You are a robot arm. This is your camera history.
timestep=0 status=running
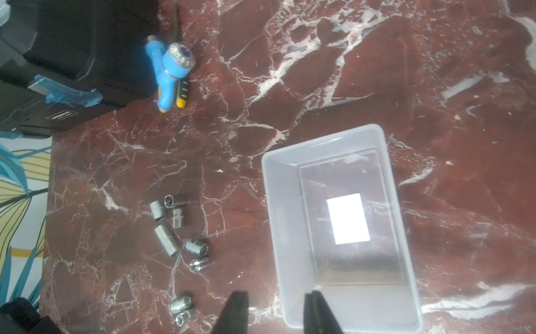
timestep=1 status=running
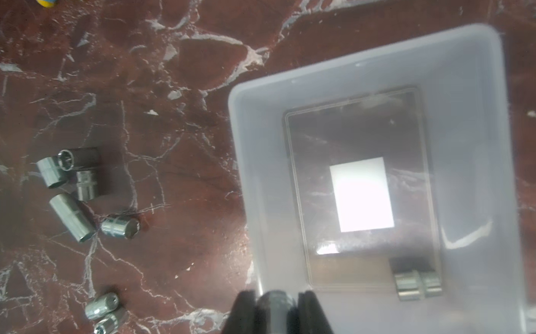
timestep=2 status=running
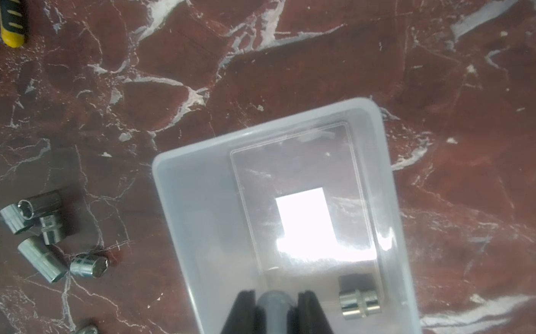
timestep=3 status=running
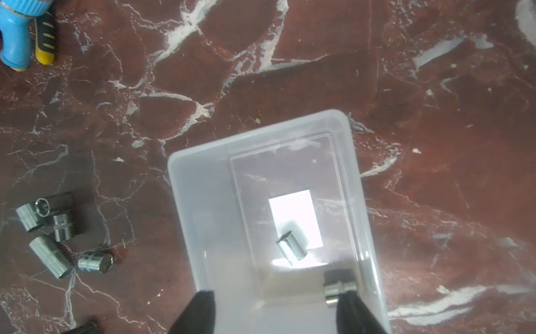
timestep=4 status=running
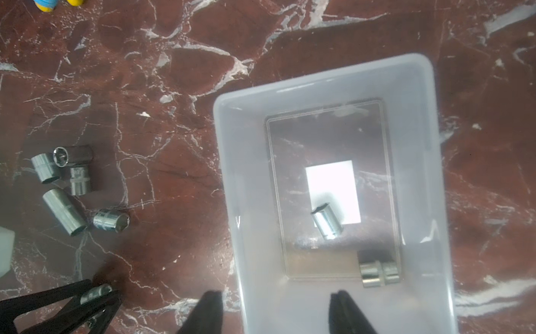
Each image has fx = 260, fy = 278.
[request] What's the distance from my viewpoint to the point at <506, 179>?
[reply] Roughly 17.0 centimetres.
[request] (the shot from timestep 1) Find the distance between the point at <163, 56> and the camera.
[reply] Looks like 21.3 centimetres.
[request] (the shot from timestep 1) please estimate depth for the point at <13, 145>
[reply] I'd say 28.0 centimetres.
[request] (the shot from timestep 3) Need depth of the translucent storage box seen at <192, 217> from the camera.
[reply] The camera is 16.7 centimetres from the translucent storage box seen at <192, 217>.
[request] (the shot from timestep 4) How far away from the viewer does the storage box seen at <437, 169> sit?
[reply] Estimated at 11.9 centimetres.
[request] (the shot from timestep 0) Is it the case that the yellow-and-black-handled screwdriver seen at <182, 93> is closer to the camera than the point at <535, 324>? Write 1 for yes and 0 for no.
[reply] 0
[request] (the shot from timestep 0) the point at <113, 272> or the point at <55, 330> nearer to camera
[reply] The closer one is the point at <55, 330>.
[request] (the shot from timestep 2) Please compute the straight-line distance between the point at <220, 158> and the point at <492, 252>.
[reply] Approximately 19.2 centimetres.
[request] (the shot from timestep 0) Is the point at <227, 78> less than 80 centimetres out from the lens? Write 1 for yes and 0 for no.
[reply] 1
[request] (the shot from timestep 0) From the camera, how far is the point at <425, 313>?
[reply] The depth is 24.0 centimetres.
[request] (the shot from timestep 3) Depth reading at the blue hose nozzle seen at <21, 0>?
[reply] I'd estimate 21.2 centimetres.
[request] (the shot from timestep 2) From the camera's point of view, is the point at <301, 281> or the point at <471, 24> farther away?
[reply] The point at <301, 281> is further away.
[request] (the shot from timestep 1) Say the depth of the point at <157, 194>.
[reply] I'd estimate 23.2 centimetres.
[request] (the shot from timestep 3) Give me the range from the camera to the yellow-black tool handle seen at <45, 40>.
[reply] That's 24.8 centimetres.
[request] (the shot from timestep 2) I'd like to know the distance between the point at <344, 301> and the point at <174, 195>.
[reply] Roughly 13.2 centimetres.
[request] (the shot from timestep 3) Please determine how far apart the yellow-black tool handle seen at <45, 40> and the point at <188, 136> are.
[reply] About 16.8 centimetres, straight-line.
